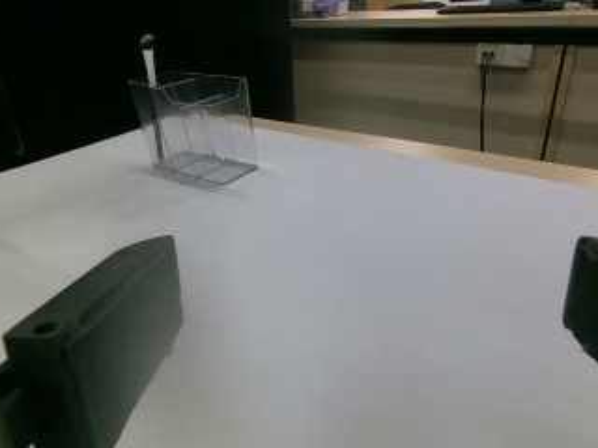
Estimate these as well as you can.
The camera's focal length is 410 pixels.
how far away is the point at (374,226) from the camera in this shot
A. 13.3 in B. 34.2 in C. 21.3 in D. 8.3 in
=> A. 13.3 in
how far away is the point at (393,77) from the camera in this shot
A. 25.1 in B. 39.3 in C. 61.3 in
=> C. 61.3 in
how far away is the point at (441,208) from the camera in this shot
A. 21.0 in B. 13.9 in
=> B. 13.9 in
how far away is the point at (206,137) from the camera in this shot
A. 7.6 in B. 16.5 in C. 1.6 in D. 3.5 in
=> B. 16.5 in
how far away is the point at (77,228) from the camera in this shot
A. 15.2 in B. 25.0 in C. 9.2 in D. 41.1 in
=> A. 15.2 in
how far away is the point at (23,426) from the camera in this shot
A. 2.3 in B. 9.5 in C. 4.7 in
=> A. 2.3 in
